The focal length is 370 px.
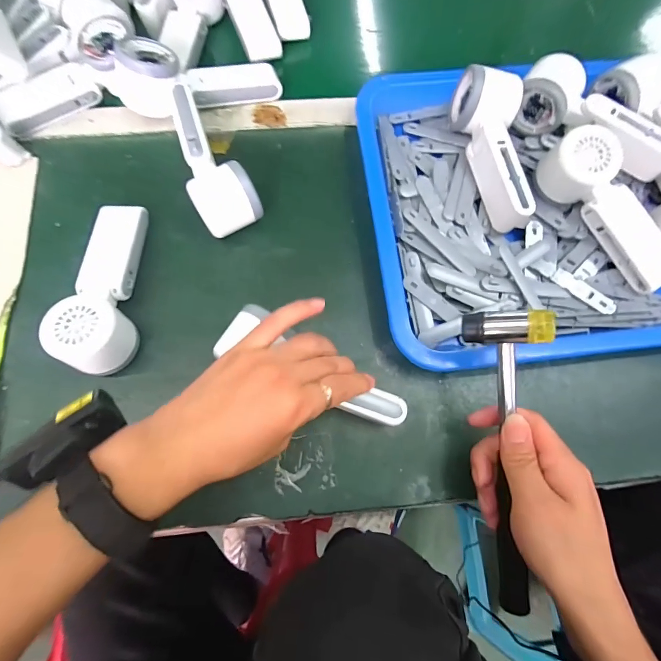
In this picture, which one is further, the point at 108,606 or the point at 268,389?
the point at 108,606

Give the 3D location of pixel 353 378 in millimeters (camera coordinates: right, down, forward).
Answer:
(18, 37, 288)

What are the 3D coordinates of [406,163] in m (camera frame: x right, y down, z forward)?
(0.082, -0.181, 0.403)

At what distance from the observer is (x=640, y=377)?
1.164 feet

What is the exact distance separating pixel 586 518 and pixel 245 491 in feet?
0.83

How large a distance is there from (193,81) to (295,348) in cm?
34.1

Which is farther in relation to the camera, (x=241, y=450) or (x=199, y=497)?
(x=199, y=497)

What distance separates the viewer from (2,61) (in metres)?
0.37

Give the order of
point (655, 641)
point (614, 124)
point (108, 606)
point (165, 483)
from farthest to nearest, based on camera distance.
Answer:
point (108, 606)
point (614, 124)
point (655, 641)
point (165, 483)

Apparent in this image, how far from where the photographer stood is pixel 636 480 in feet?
1.09

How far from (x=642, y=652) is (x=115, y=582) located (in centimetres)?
49.0

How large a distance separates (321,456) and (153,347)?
194mm

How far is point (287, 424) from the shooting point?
0.24 metres

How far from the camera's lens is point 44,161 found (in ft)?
1.33

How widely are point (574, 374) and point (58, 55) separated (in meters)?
0.64

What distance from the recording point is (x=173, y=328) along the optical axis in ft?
1.21

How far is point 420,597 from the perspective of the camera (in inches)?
8.16

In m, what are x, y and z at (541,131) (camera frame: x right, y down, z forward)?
(0.227, -0.214, 0.400)

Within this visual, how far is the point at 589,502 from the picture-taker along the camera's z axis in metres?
0.24

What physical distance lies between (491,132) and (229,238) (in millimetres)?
279

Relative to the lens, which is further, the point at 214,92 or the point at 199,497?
the point at 214,92

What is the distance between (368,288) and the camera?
377mm

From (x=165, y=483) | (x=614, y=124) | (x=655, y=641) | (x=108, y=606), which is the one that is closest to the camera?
(x=165, y=483)
